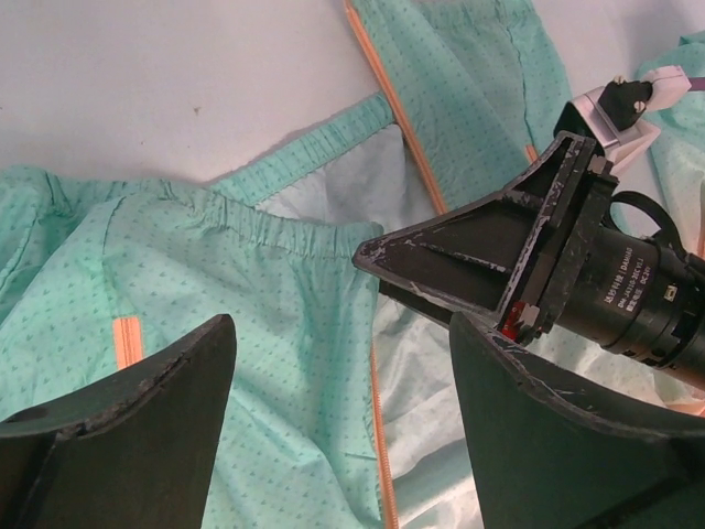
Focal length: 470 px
- point (607, 76) or point (608, 240) in front: point (608, 240)
- measured depth of point (174, 403): 10cm
- distance from camera to point (180, 465): 10cm
- depth reading for point (95, 255): 21cm
